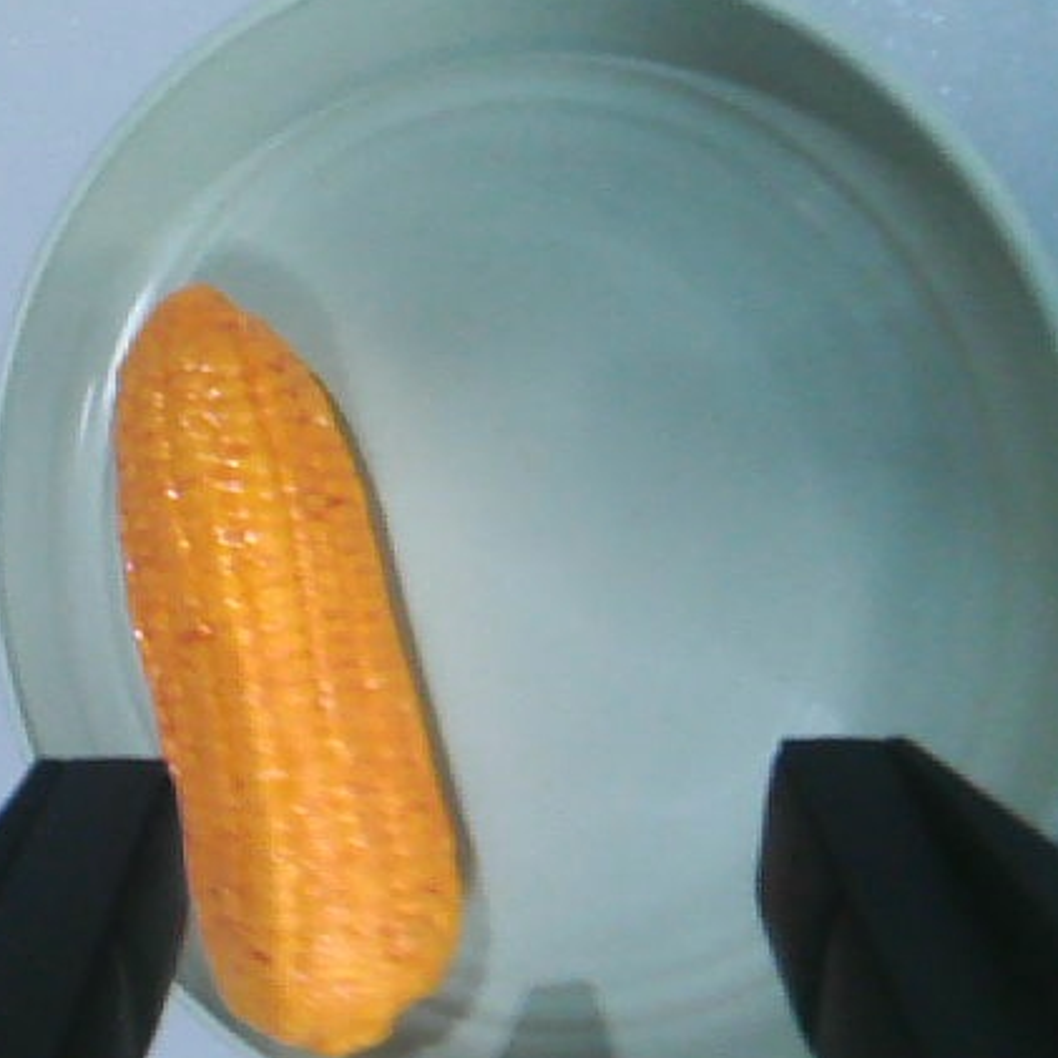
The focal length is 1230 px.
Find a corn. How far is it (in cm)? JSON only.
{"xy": [287, 684], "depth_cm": 19.9}
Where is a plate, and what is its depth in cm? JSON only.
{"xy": [730, 433], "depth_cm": 19.8}
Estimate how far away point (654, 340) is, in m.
0.202
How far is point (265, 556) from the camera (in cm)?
20.1
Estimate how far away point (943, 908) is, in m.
0.090
